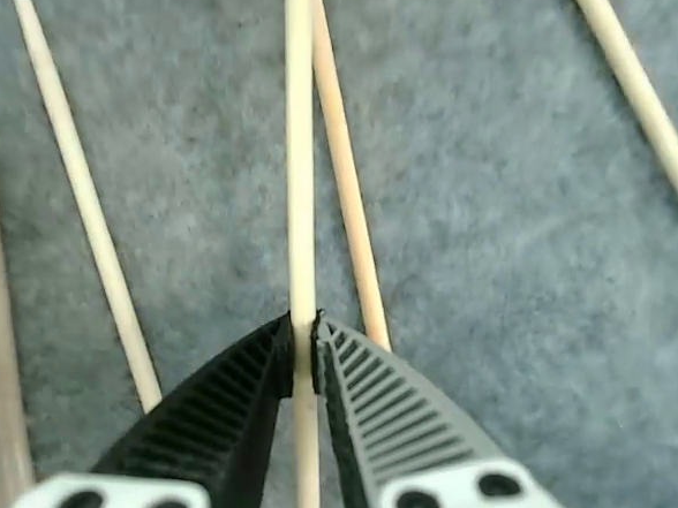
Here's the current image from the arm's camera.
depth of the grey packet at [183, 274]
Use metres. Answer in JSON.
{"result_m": null}
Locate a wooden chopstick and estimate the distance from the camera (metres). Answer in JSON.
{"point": [296, 183], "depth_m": 0.122}
